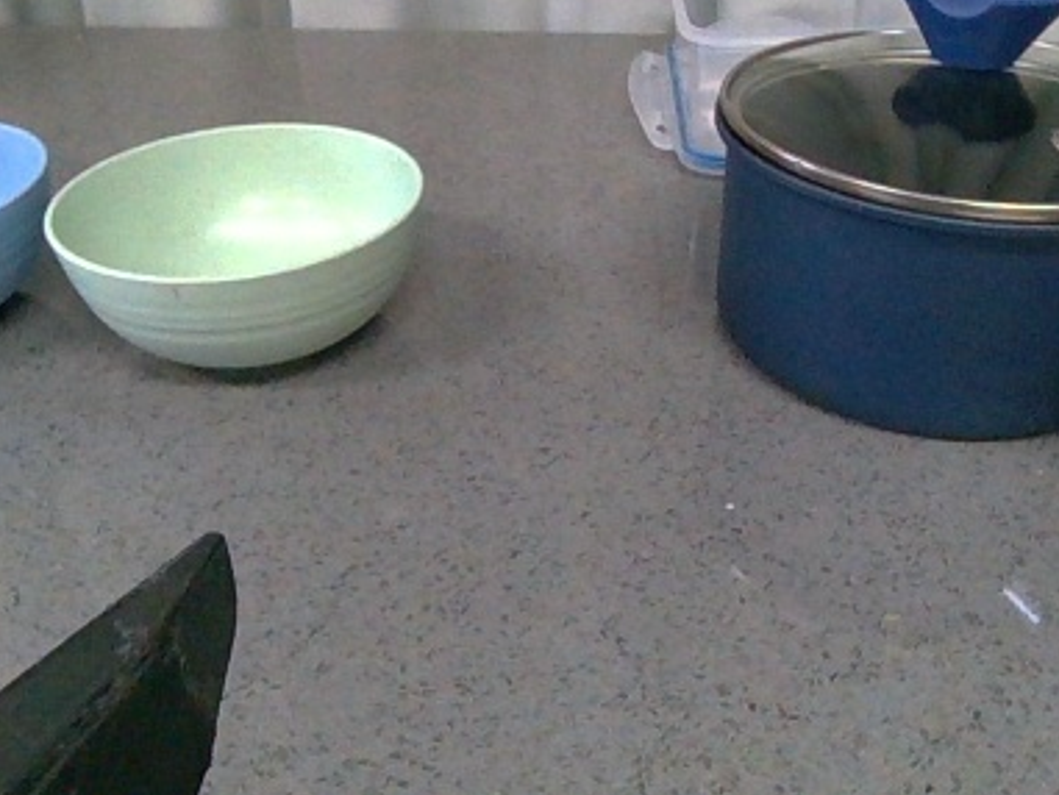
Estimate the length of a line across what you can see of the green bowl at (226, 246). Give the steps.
Real size ≈ 12.5 cm
Edge pixels: (51, 244), (412, 244)
Apparent size = 412 - 51 = 361 px
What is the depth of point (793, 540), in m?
0.33
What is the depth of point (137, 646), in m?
0.08
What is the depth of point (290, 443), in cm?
36.8
